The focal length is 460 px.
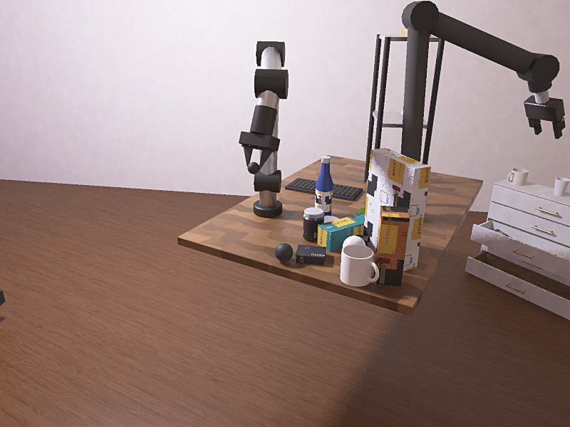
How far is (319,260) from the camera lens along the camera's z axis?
1.36 m

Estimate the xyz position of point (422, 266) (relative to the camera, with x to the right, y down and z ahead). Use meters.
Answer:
(0.405, 0.156, 1.363)

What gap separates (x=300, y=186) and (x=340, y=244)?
0.54 meters

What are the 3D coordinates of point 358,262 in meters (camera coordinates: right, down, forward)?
(0.193, 0.131, 1.228)

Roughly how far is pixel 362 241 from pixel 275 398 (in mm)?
864

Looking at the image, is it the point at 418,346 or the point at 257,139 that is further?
the point at 418,346

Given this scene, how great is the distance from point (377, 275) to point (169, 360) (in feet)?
4.03

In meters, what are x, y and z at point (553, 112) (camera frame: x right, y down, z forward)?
(0.871, -0.329, 1.503)

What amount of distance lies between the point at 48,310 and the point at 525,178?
8.831 ft

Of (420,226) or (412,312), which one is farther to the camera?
(420,226)

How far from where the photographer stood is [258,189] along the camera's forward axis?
1.66 metres

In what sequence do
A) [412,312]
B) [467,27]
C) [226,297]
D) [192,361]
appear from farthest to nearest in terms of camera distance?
[226,297]
[192,361]
[467,27]
[412,312]

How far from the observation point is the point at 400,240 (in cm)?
120.5

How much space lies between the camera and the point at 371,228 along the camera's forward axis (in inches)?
56.79

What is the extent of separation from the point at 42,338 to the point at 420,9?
2.11 metres

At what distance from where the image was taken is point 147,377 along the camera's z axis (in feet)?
6.42

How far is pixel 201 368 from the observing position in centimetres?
201.0

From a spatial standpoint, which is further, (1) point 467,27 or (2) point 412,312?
(1) point 467,27

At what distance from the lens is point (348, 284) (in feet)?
4.14

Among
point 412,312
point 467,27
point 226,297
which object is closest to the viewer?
point 412,312

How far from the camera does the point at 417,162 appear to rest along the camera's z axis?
126.5 centimetres

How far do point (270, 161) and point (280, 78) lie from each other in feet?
1.28

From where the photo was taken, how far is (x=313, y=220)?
146.7 cm
